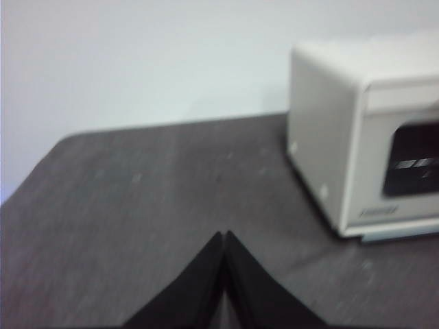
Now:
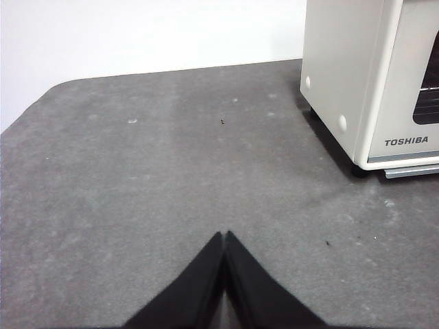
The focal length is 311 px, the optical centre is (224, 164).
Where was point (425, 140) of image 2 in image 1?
[395, 210]
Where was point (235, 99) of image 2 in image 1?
[230, 155]
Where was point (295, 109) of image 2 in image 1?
[285, 165]
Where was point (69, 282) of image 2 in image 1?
out of view
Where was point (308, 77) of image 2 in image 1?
[295, 142]
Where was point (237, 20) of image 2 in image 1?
[231, 81]
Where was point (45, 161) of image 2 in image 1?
[57, 220]
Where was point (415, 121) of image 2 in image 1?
[384, 196]
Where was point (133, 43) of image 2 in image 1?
[136, 100]
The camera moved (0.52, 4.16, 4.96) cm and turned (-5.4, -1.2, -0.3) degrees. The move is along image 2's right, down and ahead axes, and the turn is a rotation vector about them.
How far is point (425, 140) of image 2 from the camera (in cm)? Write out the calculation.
Match in image 1: (395, 210)
Lens distortion: small
Without the rotation = (395, 210) rotated by (5.4, 1.2, 0.3) degrees = (402, 182)
Shift in y = 182 - 140 = 42 px
Pixels from centre = 182 - 164 = 18 px
Depth = (focal length · move down - pixels from centre · move ahead) / shift = (311 · 4.16 - 18 · 4.96) / 42 = (1293.76 - 89.28) / 42 = 1204.48 / 42 = 28.7 cm
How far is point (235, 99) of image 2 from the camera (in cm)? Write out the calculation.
Match in image 1: (230, 155)
Lens distortion: small
Without the rotation = (230, 155) rotated by (5.4, 1.2, 0.3) degrees = (237, 126)
Shift in y = 126 - 99 = 27 px
Pixels from centre = 126 - 164 = -38 px
Depth = (focal length · move down - pixels from centre · move ahead) / shift = (311 · 4.16 - (-38) · 4.96) / 27 = (1293.76 - (-188.48)) / 27 = 1482.24 / 27 = 54.9 cm
